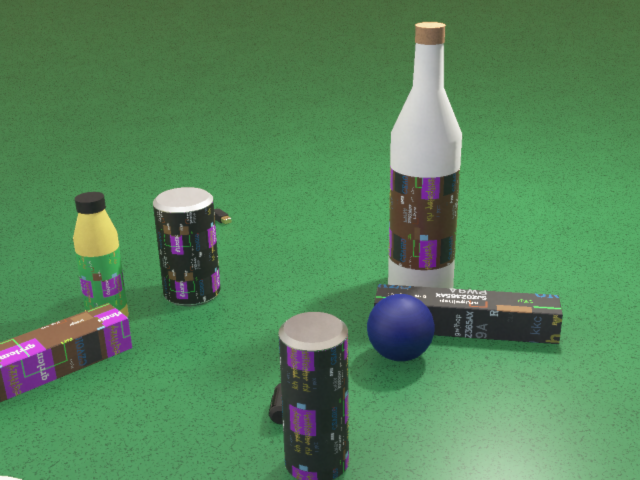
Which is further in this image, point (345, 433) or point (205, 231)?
point (205, 231)

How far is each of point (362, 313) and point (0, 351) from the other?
37.4 cm

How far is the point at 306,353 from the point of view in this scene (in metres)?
0.59

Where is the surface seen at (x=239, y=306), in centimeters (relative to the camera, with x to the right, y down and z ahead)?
(-9.1, 7.5, 91.2)

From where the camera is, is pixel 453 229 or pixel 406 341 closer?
pixel 406 341

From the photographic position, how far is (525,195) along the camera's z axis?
46.98 inches

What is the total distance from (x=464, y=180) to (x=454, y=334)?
0.46 m

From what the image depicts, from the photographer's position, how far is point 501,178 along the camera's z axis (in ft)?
4.13

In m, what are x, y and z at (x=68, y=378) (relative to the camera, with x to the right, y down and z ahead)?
(-0.247, 0.136, 0.791)

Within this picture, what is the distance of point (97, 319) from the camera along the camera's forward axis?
0.82m

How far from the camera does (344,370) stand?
615 millimetres

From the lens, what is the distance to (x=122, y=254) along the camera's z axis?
1.04 m

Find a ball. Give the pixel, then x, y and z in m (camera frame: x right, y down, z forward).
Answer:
(400, 327), at (0.077, 0.083, 0.768)

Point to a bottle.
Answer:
(424,173)

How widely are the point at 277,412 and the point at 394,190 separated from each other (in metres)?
0.29

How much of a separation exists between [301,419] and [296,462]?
4.5 cm

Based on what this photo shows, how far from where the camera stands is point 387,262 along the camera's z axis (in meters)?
1.00

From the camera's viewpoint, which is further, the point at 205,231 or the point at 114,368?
the point at 205,231

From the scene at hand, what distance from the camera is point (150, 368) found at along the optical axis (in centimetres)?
80.4
